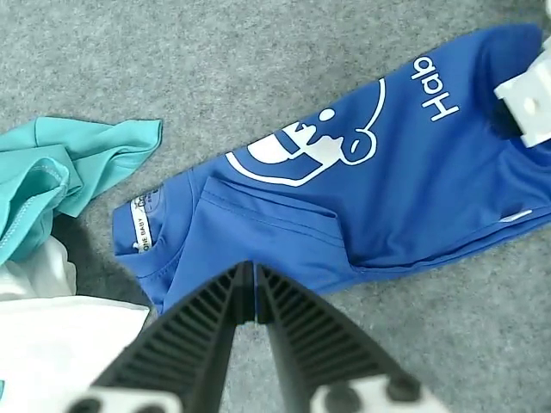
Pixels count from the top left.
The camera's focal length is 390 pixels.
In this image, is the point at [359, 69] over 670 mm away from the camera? No
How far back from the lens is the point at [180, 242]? 284 mm
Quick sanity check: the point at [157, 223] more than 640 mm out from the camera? No
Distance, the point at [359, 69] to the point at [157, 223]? 192 mm
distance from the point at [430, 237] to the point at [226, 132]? 170 mm
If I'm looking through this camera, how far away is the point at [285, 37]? 311 mm
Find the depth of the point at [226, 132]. 307 mm
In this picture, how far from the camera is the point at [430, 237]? 271 mm
